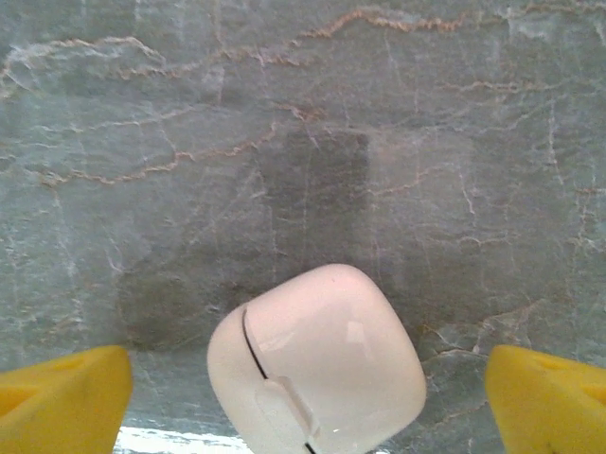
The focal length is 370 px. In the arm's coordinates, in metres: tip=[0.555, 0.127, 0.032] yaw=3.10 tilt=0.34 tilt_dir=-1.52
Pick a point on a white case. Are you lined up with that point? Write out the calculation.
White case: at (316, 364)
Spot straight below the gripper: (308, 363)
Offset right in the image ~ 0.003 m
Offset up in the image ~ 0.005 m
Image right, in the arm's axes = (cos(yaw), sin(yaw)) = (cos(3.10), sin(3.10)) = (-0.999, 0.042)
Image up, in the arm's axes = (-sin(yaw), cos(yaw)) = (-0.042, -0.999)
Move = offset right * image right + offset up * image up = 0.003 * (-0.999, 0.042) + 0.005 * (-0.042, -0.999) = (-0.003, -0.005) m
Goal = tip + move = (0.555, 0.127) + (-0.003, -0.005) = (0.552, 0.122) m
Length of the move = sqrt((-0.003)**2 + (-0.005)**2) = 0.006 m
Lined up (within 0.02 m)? 0.006 < 0.02, so yes
